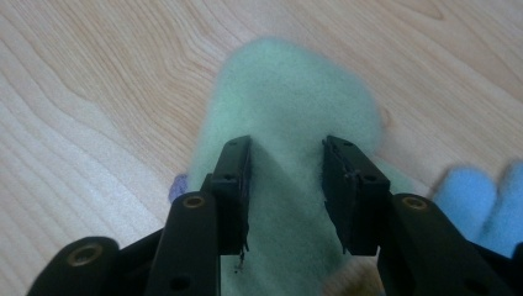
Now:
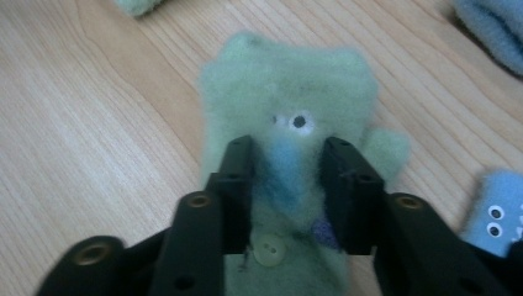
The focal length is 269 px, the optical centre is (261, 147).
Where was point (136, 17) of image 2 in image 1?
out of view
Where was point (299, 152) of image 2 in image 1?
moved
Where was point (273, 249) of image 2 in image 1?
moved
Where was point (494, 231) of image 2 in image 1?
out of view
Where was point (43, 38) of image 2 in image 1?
out of view
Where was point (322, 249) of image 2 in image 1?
moved
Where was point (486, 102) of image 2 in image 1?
out of view
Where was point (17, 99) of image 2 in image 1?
out of view
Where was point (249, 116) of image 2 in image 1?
moved
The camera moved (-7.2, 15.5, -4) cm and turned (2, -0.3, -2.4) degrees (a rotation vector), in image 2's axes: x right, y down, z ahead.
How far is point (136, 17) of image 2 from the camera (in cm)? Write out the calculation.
Same point in image 1: out of view, so can't triangulate
Estimated depth: about 13.8 cm
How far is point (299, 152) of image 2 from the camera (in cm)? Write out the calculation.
Same point in image 1: it moved, so can't triangulate
Estimated depth: about 8.7 cm
